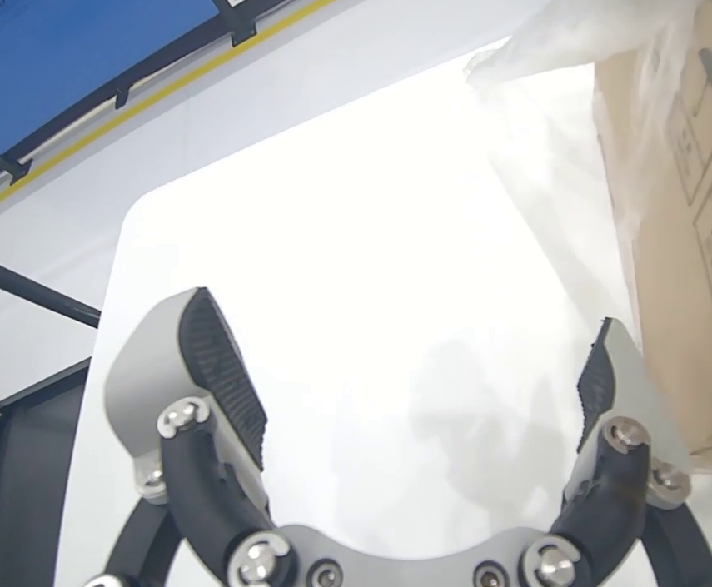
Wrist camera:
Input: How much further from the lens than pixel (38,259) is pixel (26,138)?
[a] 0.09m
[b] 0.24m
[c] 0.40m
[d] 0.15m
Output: [c] 0.40m
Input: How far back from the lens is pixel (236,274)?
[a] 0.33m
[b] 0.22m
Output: [a] 0.33m
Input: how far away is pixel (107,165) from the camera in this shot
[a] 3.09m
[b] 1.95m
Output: [b] 1.95m
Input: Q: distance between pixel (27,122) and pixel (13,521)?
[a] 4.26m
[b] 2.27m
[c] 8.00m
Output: [b] 2.27m
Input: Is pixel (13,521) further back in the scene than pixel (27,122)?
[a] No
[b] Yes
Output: [a] No
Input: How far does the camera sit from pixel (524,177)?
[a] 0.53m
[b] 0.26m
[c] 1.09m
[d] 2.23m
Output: [b] 0.26m
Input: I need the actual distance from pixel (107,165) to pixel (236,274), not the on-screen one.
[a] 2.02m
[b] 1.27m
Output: [a] 2.02m
